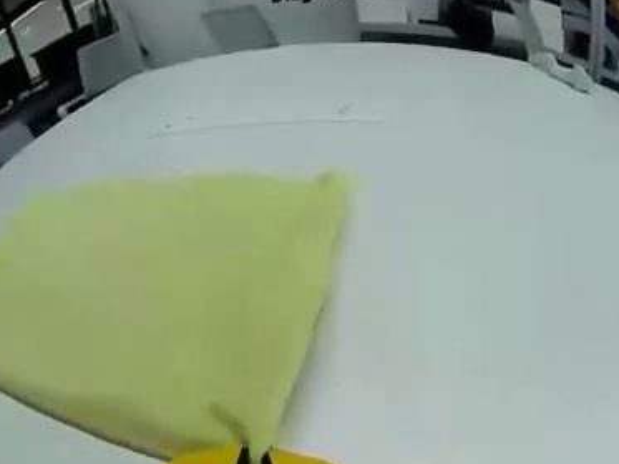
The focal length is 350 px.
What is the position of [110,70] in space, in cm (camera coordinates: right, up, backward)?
(-120.3, 111.2, -182.6)

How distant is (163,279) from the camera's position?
19.1 cm

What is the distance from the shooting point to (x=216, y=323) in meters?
0.16

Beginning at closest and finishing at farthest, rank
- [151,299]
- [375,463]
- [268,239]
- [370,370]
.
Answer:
[375,463], [370,370], [151,299], [268,239]

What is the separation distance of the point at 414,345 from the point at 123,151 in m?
0.41

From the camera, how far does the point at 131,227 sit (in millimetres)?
238

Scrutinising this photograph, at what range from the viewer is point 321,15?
7.128 ft

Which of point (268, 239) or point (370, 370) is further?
point (268, 239)

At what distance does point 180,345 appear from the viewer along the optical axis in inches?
6.02

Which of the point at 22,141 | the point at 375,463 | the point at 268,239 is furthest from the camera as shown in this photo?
the point at 22,141

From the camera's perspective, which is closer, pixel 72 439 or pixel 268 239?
pixel 72 439

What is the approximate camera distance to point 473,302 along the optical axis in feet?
0.57

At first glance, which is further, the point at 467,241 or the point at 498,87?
the point at 498,87

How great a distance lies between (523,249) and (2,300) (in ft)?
1.24

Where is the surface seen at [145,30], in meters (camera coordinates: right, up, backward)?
(-1.067, 1.509, -2.010)

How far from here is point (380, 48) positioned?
0.76 m

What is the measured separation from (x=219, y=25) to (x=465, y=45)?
4.355 feet

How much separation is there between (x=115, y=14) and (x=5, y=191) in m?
2.20

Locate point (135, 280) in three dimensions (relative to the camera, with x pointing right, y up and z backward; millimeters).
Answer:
(-105, -28, -192)

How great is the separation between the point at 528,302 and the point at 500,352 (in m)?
0.04

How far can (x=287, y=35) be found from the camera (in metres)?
2.29

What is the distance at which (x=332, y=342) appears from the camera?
161mm

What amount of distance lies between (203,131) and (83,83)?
2.08 metres
